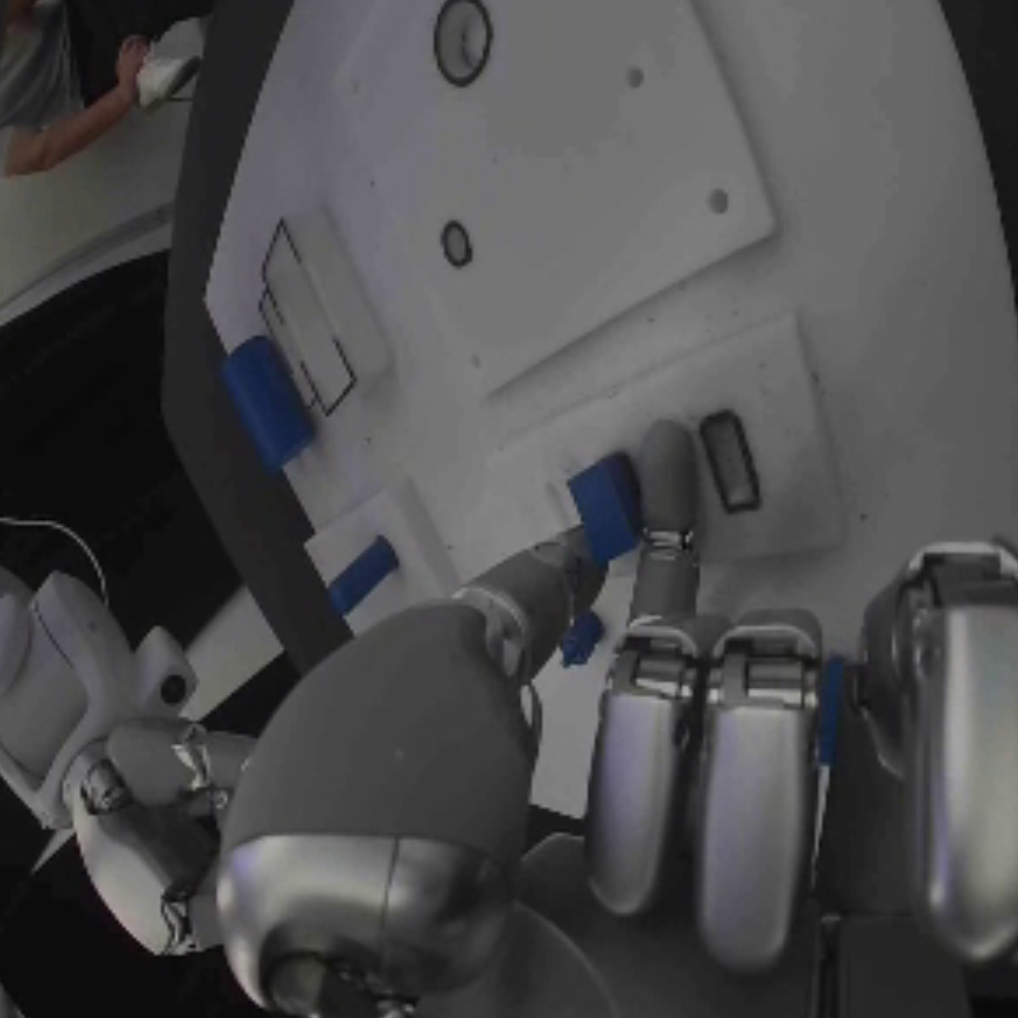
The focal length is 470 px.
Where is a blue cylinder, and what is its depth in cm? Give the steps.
Location: (257, 376)
Edges: (241, 347), (295, 457)
Apparent size = √((295 - 241)² + (457 - 347)²) = 123 px
Real size ≈ 6.0 cm
Depth = focal length · real size / apparent size = 470 · 6.0 / 123 = 22.9 cm
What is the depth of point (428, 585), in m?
0.234
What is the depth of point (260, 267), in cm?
20.7
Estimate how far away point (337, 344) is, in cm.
16.8
